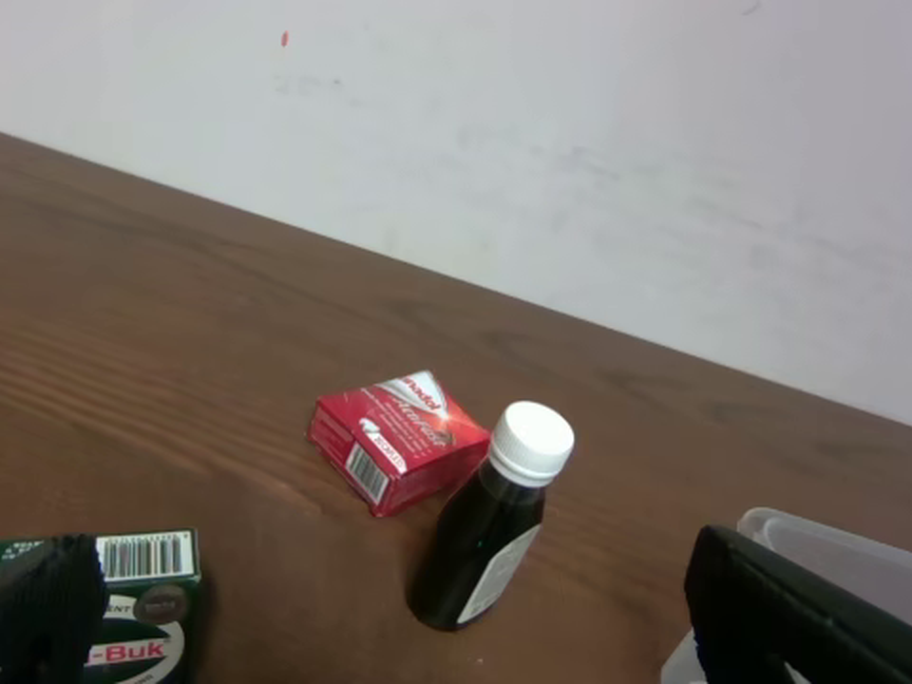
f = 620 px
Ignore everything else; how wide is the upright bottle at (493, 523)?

39 mm or so.

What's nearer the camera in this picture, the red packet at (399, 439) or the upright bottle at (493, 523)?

The upright bottle, I think.

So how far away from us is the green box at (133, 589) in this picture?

About 201 mm.

